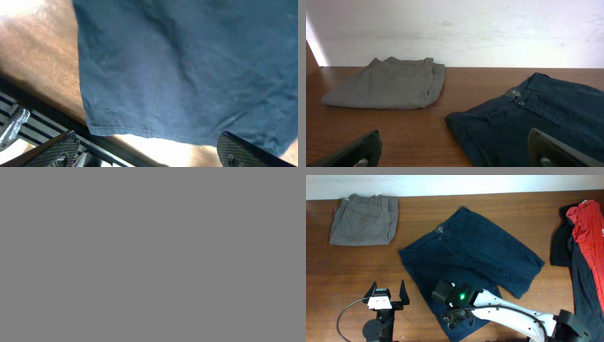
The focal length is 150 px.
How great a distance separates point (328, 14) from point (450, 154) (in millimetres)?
636

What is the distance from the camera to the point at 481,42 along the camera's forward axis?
0.581 meters

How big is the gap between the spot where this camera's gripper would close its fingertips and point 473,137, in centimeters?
21.3

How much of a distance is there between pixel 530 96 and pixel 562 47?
324 millimetres

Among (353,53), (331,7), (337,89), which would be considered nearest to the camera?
(337,89)

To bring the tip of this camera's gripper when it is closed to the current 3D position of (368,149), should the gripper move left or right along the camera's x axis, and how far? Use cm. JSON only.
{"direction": "left", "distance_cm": 4.6}

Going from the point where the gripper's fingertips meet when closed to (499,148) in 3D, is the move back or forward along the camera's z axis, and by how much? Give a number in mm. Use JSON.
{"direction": "forward", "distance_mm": 185}

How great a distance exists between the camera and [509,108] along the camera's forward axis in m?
0.379

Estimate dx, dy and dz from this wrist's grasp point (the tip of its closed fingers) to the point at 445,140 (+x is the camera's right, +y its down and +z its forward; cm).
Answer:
(-2.0, 8.1, 20.9)

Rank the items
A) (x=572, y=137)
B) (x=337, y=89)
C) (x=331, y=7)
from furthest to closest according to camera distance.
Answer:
(x=331, y=7) > (x=337, y=89) > (x=572, y=137)

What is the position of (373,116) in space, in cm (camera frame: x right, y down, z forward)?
(-19.9, 7.9, 36.2)

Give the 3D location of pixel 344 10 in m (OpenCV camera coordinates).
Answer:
(-0.391, -0.259, 0.528)

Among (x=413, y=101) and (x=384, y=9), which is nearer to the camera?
(x=413, y=101)

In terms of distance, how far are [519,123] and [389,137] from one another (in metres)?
0.283

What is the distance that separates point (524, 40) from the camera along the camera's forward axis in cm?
57.7

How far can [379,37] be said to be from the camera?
0.572m

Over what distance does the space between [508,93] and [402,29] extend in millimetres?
435

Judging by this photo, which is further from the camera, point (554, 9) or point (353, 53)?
point (353, 53)

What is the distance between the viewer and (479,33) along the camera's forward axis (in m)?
0.564

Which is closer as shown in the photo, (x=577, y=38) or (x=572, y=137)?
(x=572, y=137)

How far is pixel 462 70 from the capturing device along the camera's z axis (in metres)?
0.595

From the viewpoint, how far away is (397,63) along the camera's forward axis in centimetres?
57.5

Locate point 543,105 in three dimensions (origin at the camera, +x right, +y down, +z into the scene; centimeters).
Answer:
(22.8, 5.8, 39.0)

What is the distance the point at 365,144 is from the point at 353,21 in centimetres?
62.5

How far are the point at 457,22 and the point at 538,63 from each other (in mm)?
371

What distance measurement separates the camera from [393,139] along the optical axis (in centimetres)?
30.5

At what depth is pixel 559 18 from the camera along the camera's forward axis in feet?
1.771
